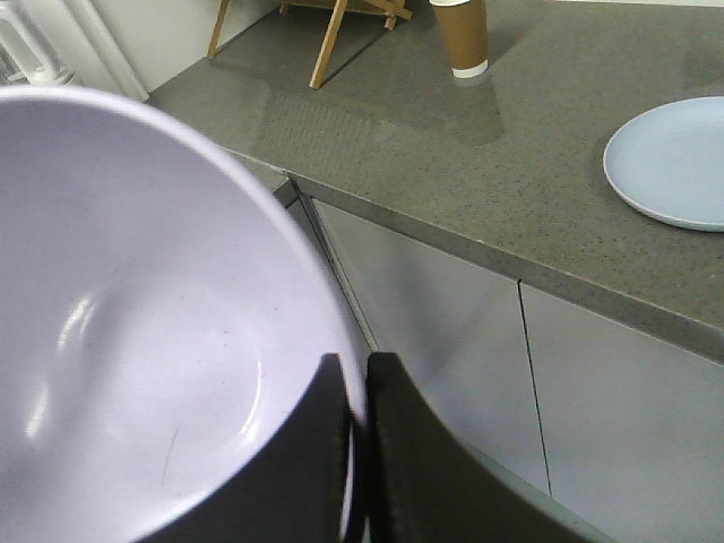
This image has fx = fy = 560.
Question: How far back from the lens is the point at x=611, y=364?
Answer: Around 66.6 centimeters.

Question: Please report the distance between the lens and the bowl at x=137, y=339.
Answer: Close to 17.1 centimeters.

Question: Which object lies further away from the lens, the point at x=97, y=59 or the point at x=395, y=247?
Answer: The point at x=97, y=59 is further away.

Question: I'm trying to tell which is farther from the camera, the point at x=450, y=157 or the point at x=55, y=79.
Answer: It would be the point at x=55, y=79.

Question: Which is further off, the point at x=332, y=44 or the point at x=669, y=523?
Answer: The point at x=332, y=44 is deeper.

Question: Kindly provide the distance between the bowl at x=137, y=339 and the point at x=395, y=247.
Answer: Looks like 68.1 centimeters.

